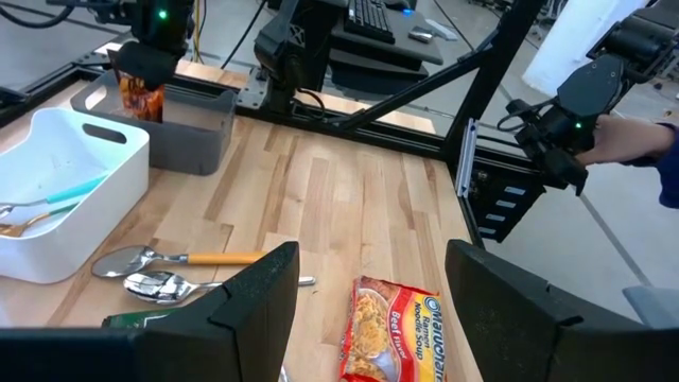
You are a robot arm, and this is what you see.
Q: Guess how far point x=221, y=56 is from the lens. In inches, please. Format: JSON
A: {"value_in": 102.1}
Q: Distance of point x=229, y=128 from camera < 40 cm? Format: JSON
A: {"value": false}
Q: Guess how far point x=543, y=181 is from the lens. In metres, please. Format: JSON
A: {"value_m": 0.739}
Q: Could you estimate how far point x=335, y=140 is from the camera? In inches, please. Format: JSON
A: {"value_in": 27.0}
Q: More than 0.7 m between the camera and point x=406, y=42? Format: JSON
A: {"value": true}
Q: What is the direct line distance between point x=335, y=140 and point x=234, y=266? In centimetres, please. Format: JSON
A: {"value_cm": 35.2}
